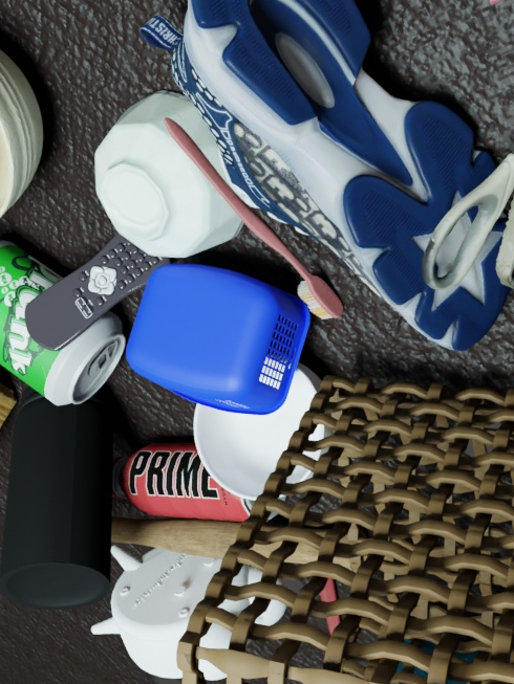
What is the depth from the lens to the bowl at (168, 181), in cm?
65.9
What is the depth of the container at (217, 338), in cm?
67.0
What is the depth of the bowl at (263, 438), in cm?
70.4
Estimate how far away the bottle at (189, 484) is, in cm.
80.6
